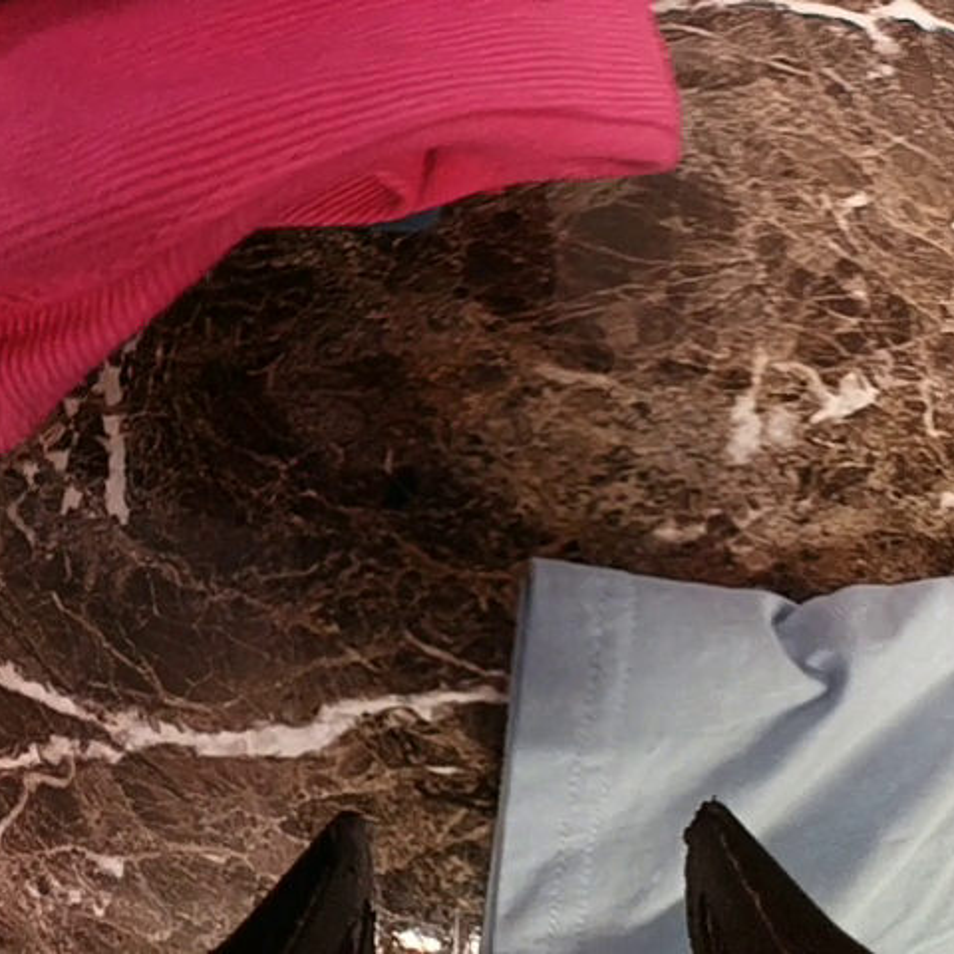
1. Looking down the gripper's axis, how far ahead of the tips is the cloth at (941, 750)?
around 3.7 centimetres
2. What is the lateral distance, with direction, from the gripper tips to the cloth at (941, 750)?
right 10.3 centimetres
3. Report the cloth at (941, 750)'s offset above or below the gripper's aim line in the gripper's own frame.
down 3.1 centimetres
